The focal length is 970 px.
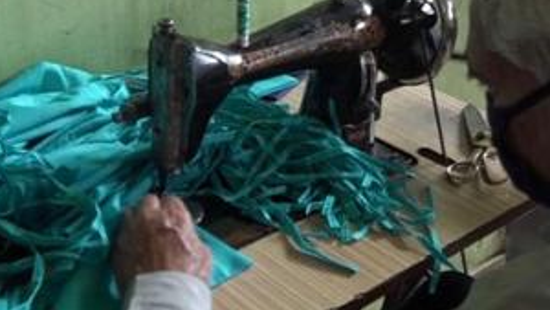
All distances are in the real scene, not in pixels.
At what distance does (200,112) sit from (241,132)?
153 mm

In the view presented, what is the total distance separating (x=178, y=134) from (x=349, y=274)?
0.26 metres

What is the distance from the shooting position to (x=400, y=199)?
4.11 feet

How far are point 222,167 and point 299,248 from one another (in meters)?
0.17

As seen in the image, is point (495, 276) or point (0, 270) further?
point (0, 270)

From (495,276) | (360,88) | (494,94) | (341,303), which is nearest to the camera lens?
(495,276)

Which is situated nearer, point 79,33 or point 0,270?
point 0,270

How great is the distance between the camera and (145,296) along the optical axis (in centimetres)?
99

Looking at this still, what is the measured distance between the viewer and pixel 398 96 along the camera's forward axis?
1.56 meters

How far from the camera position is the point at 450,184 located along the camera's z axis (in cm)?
132

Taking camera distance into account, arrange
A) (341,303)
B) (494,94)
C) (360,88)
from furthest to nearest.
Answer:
(360,88) > (341,303) > (494,94)

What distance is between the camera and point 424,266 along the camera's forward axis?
1161mm

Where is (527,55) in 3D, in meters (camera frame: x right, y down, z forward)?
(0.22, -0.09, 0.82)

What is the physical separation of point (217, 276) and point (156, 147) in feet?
0.55

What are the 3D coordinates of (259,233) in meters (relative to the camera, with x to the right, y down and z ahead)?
(-0.02, 0.10, 1.19)

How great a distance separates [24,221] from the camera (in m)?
1.12

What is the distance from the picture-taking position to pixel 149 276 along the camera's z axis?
3.32ft

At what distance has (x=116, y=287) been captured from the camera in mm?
1055

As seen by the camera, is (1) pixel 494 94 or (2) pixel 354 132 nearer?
(1) pixel 494 94

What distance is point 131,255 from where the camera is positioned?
3.46 ft

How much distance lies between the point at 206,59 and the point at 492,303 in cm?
53

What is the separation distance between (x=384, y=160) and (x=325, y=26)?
21 centimetres

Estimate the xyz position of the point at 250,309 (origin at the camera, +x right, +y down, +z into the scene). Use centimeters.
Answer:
(-3, 17, 106)
